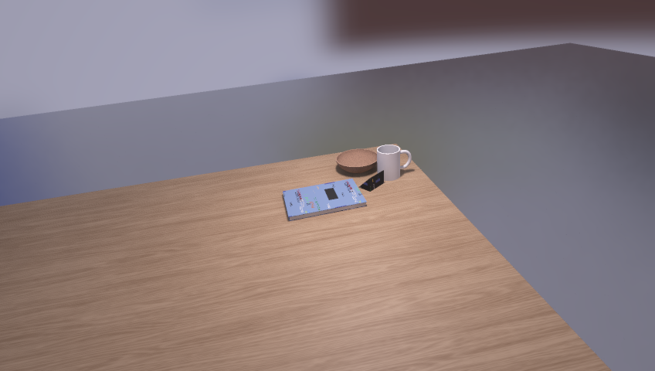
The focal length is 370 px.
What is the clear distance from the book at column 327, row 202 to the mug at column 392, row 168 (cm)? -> 8 centimetres.
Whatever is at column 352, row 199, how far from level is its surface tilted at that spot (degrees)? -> 1°.
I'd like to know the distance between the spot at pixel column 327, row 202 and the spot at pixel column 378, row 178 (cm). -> 17 centimetres.
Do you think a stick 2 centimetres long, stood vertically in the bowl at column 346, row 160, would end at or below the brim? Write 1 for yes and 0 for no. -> 1
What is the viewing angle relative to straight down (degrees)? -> 62°.
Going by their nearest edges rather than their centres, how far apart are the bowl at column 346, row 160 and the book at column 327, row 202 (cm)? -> 3 centimetres.
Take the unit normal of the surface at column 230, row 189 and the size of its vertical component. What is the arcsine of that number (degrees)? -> 90°.
